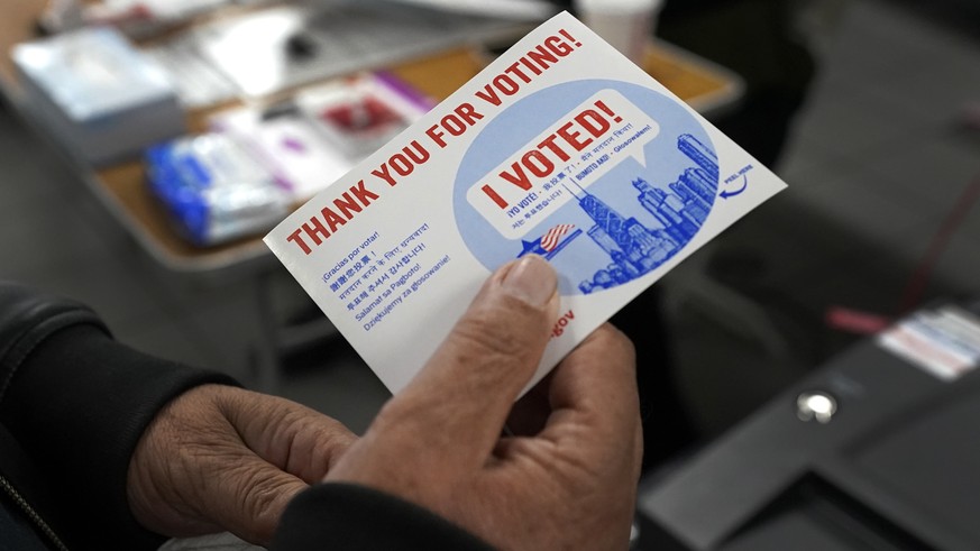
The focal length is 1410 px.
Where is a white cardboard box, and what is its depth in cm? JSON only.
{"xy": [98, 92], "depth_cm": 116.3}
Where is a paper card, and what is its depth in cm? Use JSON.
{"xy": [521, 198], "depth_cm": 52.8}
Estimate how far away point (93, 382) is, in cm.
59.4
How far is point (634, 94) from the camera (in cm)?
54.0
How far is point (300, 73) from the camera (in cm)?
133.4
